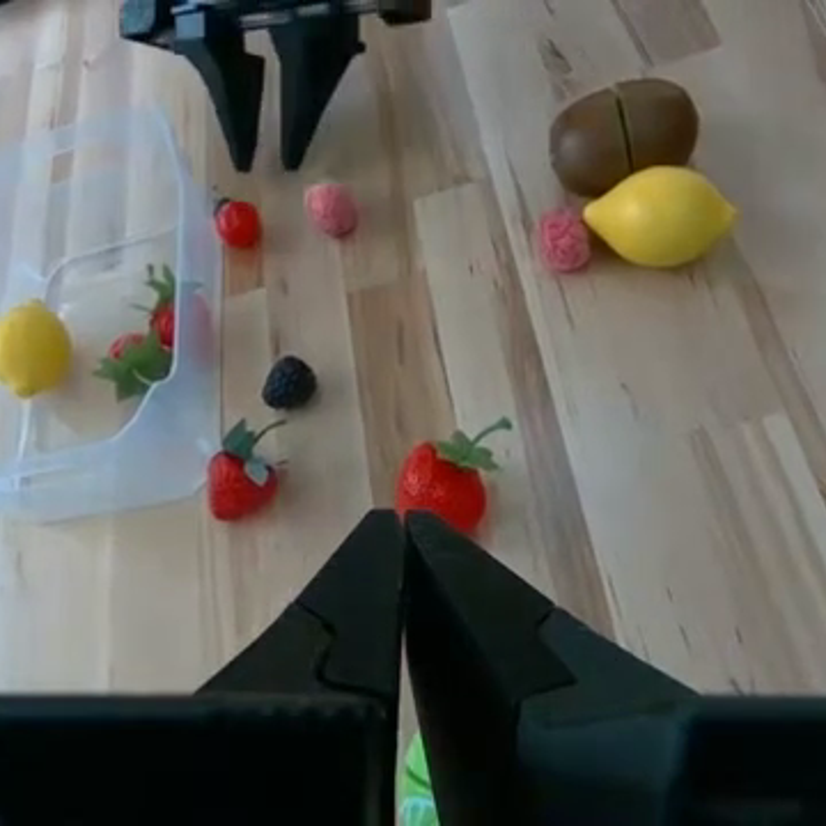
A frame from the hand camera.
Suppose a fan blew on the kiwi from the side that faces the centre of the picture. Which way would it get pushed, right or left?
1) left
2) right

2

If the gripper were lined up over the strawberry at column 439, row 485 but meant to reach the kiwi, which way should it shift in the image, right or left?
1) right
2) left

1

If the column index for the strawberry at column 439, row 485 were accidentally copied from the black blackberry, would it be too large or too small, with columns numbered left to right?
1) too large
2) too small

2

